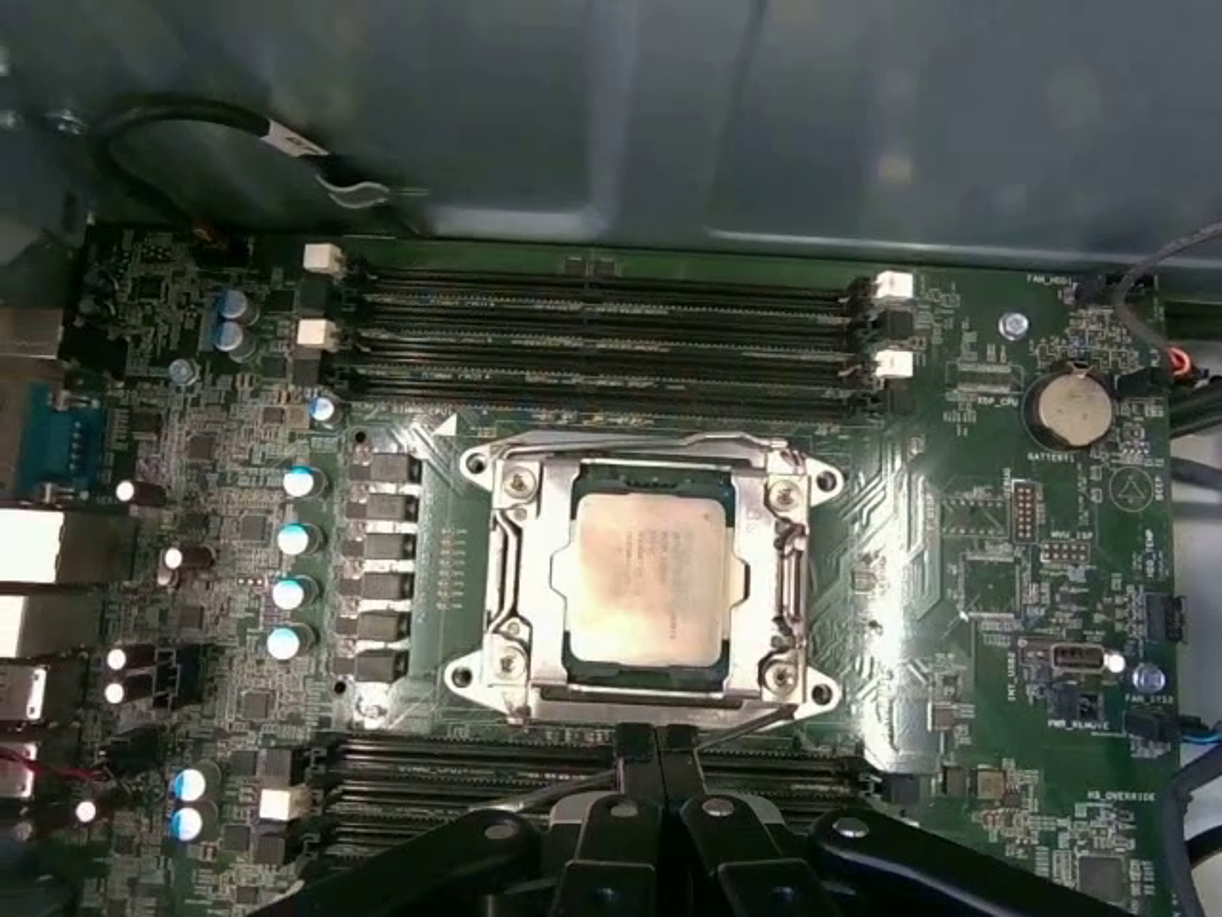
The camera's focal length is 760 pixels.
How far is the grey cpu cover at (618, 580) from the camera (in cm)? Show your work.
Physical size ≈ 8.4 cm
Endpoints: (485, 579), (807, 583)
Size in pixels = √((807 - 485)² + (583 - 579)²) = 322 px
Depth = focal length · physical size / size in pixels = 760 · 8.4 / 322 = 19.8 cm
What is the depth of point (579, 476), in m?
0.20
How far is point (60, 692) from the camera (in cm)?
18.6
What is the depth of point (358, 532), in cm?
20.0
